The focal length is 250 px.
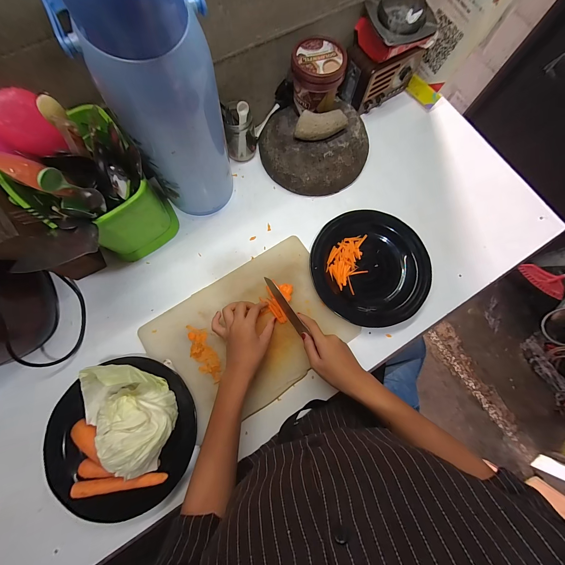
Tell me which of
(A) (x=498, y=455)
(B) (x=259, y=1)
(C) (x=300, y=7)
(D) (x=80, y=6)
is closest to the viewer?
(D) (x=80, y=6)

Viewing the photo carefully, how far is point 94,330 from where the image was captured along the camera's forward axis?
47.0 centimetres

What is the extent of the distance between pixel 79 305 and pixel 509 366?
1.869 metres

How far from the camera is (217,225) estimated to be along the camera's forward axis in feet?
1.711

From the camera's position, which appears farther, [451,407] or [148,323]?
[451,407]

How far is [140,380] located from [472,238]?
67.7 cm

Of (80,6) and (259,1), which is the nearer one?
(80,6)

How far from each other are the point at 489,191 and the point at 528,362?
133.5 centimetres

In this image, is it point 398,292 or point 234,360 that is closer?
point 234,360

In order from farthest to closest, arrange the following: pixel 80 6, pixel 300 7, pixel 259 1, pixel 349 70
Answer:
pixel 349 70, pixel 300 7, pixel 259 1, pixel 80 6

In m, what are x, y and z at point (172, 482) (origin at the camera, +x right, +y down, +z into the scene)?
(-0.170, 0.310, 0.390)

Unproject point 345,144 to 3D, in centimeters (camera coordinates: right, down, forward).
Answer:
(12.7, -27.7, 50.6)

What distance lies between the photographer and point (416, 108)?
62.5 centimetres

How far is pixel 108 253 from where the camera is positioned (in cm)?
49.5

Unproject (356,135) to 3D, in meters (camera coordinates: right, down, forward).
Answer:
(0.150, -0.300, 0.512)

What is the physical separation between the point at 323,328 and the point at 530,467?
5.295 feet

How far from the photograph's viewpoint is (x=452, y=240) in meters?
0.529

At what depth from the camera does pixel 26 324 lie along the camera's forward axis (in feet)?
1.401

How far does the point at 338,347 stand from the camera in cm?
39.3

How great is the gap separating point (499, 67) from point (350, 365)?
69.15 inches

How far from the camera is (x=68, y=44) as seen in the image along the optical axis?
21.8 centimetres

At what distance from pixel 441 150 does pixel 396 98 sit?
0.579 ft

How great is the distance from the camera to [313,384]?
17.84 inches
